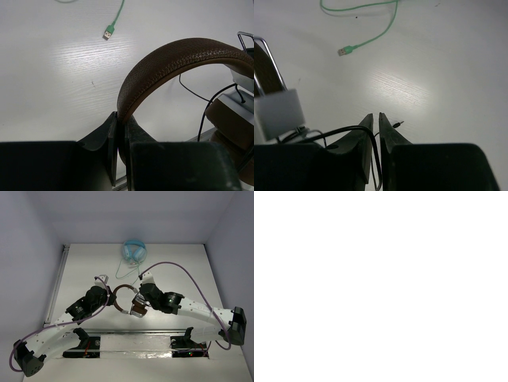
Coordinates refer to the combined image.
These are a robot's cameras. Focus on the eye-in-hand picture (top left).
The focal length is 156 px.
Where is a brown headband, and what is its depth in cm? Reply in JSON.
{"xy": [178, 55], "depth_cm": 10.1}
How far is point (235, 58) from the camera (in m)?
0.098
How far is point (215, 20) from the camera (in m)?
0.472
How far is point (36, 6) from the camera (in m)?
0.268
